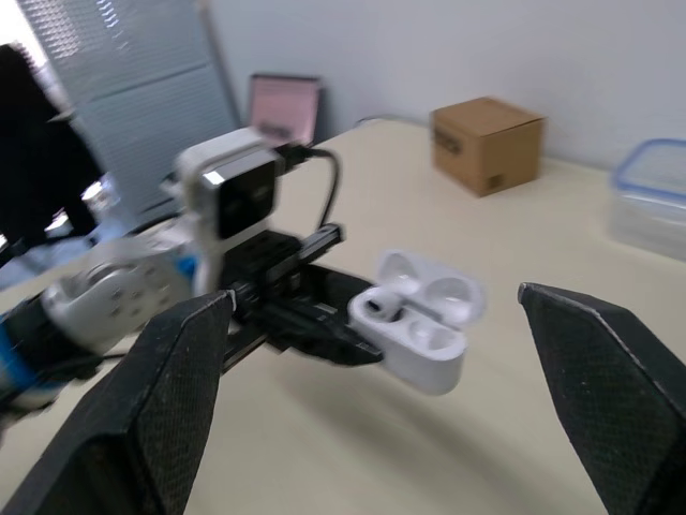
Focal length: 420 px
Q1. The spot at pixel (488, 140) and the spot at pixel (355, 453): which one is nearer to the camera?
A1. the spot at pixel (355, 453)

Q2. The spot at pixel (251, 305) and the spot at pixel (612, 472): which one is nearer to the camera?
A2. the spot at pixel (612, 472)

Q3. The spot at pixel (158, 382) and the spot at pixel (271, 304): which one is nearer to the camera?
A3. the spot at pixel (158, 382)

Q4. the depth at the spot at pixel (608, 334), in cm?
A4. 7.0 centimeters

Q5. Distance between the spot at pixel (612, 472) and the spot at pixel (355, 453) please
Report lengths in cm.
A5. 27.7 centimeters

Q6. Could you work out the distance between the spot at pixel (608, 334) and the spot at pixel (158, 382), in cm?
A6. 7.3 centimeters

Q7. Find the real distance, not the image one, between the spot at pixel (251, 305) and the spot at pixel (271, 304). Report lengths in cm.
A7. 1.1 centimeters

